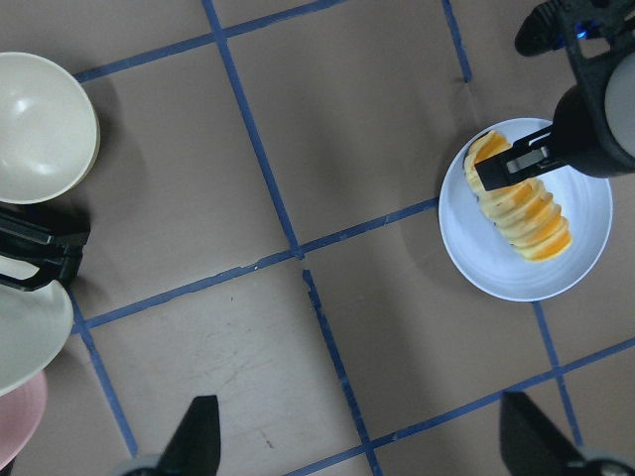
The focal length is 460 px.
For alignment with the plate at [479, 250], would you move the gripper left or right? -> right
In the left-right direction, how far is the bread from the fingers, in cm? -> 19.4 right
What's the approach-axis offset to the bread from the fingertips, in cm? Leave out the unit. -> 32.3
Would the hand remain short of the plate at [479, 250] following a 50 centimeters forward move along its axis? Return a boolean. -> false
